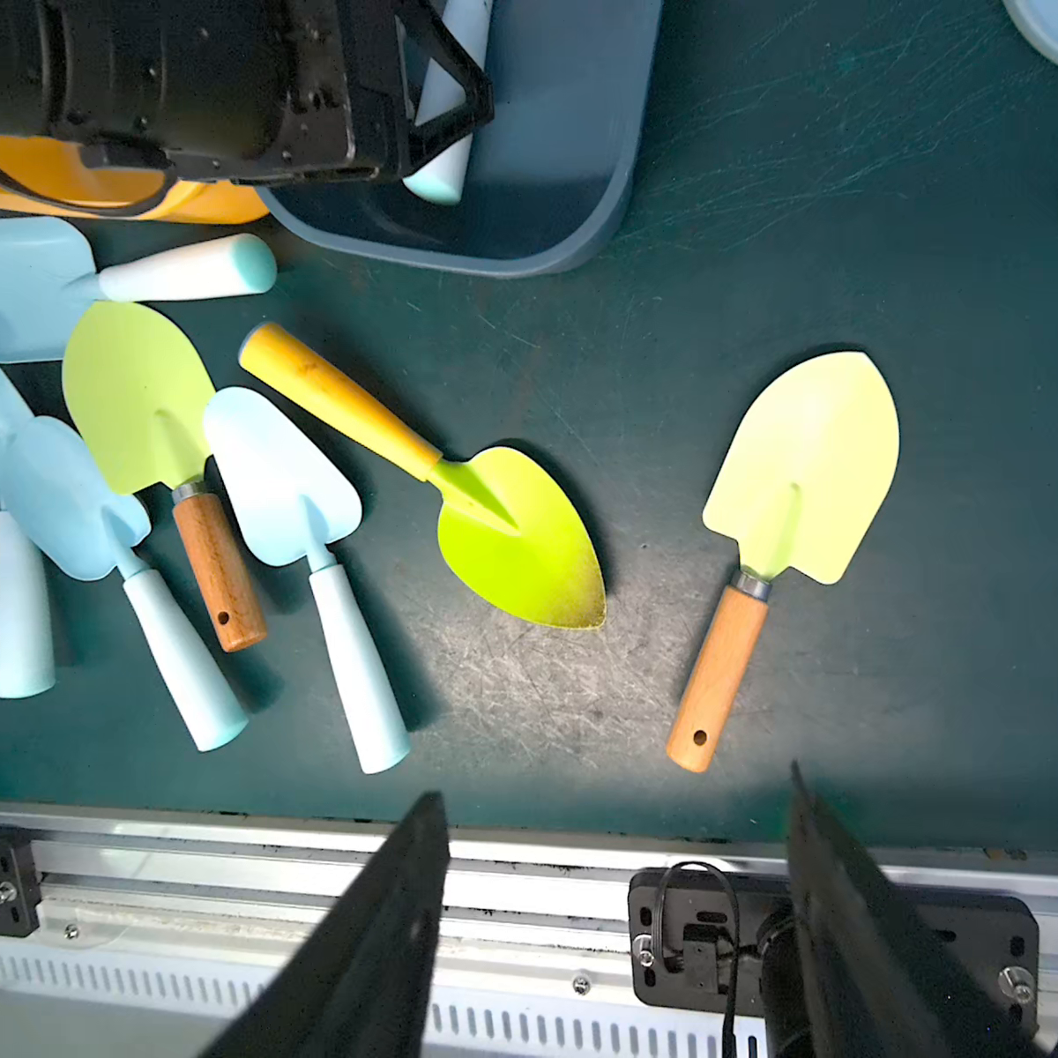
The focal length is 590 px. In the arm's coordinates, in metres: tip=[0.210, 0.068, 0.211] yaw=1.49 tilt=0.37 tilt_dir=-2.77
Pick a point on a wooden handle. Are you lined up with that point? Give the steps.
Wooden handle: pixel (738, 622)
Going straight down, the gripper lands at: (688, 553)
Error right in the picture ≈ 0.024 m
Error up in the picture ≈ -0.026 m
Picture right, in the arm's axes = (cos(yaw), sin(yaw)) = (cos(1.49), sin(1.49)) = (0.081, 0.997)
Picture up, in the arm's axes = (-sin(yaw), cos(yaw)) = (-0.997, 0.081)
Move = error right × picture right + error up × picture up = 0.024 × (0.081, 0.997) + (-0.026) × (-0.997, 0.081) = (0.028, 0.022) m
Goal = tip + move = (0.210, 0.068) + (0.028, 0.022) = (0.238, 0.090) m
Distance to move = √(0.028² + 0.022²) = 0.036 m
Lined up (within 0.02 m)? 0.036 ≥ 0.02, so no
